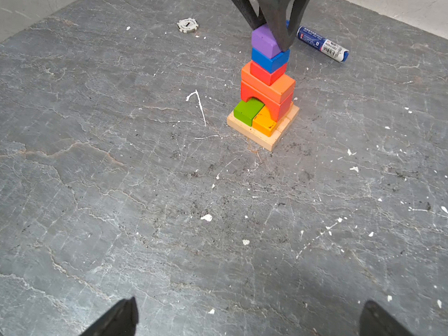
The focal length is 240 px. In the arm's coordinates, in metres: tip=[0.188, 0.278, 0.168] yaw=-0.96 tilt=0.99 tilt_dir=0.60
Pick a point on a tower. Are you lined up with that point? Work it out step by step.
Tower: at (266, 89)
Going straight down, the gripper lands at: (242, 316)
Offset right in the image ≈ 0.027 m
Offset up in the image ≈ 0.217 m
Image right, in the arm's axes = (cos(yaw), sin(yaw)) = (cos(-0.96), sin(-0.96)) = (0.574, -0.819)
Image up, in the arm's axes = (-sin(yaw), cos(yaw)) = (0.819, 0.574)
Move = offset right · image right + offset up · image up = 0.027 · (0.574, -0.819) + 0.217 · (0.819, 0.574) = (0.193, 0.102) m
New position = tip + move = (0.188, 0.278) + (0.193, 0.102) = (0.381, 0.380) m
Distance to move = √(0.193² + 0.102²) = 0.218 m
Lined up (within 0.02 m)? 0.218 ≥ 0.02, so no
